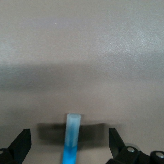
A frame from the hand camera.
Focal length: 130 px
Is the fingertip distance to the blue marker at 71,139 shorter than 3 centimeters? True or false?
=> true
